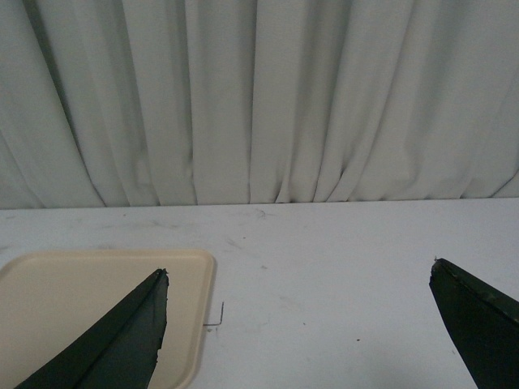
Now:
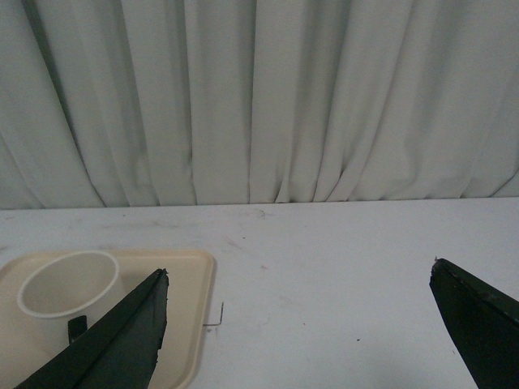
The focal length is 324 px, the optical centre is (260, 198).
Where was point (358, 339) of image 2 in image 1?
[357, 340]
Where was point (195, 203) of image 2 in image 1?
[196, 203]
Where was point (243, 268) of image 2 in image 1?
[243, 268]
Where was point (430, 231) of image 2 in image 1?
[430, 231]
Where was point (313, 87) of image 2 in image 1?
[314, 87]
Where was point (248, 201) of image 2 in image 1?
[248, 201]
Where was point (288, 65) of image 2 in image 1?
[289, 65]
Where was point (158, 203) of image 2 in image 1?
[158, 203]
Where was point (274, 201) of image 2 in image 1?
[274, 201]
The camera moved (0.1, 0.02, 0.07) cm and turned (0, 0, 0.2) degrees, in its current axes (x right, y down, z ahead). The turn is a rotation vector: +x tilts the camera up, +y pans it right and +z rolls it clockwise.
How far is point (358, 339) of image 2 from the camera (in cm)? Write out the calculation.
In image 1: (357, 340)
Lens distortion: small
With the camera's turn undone = (357, 340) rotated by (0, 0, -0.2) degrees = (357, 340)
Disparity in x = 357 - 358 = -1 px, too small to triangulate
Depth by eye ≈ 37.1 cm
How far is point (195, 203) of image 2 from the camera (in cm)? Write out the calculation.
In image 1: (196, 203)
Lens distortion: small
With the camera's turn undone = (196, 203) rotated by (0, 0, -0.2) degrees = (196, 203)
Disparity in x = 196 - 195 = 1 px, too small to triangulate
Depth by eye ≈ 62.2 cm
